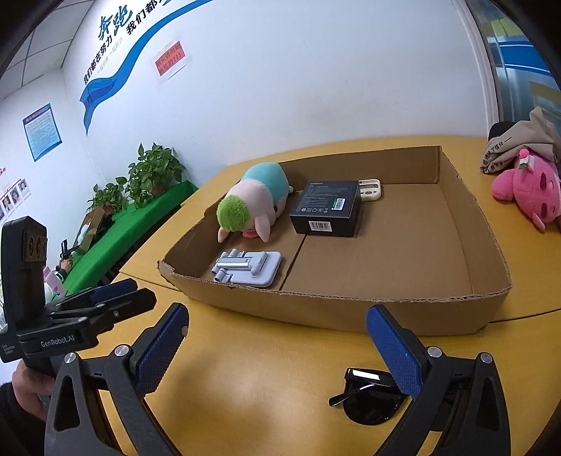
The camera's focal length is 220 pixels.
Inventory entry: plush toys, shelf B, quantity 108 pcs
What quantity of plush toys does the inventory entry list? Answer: 108 pcs
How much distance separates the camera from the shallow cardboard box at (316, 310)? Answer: 7.3 inches
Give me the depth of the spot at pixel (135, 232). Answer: 37.2 inches
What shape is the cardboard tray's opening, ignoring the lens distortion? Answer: Rectangular
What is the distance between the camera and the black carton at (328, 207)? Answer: 12.6 inches
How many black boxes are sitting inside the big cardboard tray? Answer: One
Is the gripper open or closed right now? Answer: Open
